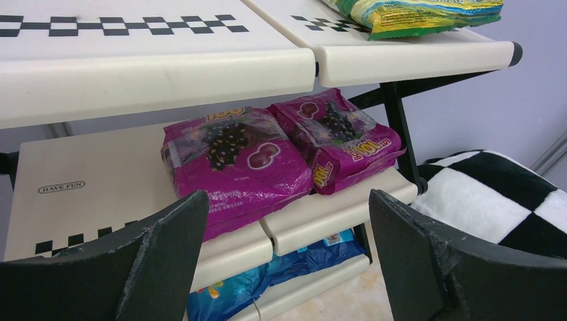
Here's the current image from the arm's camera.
Operator: Keeping the camera still, which direction would the top tier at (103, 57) have to move to be centred left-to-right in the image? Answer left or right.
Robot: right
Operator: Which direction on screen, down or up, brings the top tier to the purple bag at (231, 156)?
Robot: down
Operator: Direction check: does moving the top tier to the purple bag at (231, 156) mean going left or right in the image?
Robot: right
Operator: Can you tell me if the purple bag at (231, 156) is too wide for a gripper that opens to 20 cm? (Y/N)
Robot: N
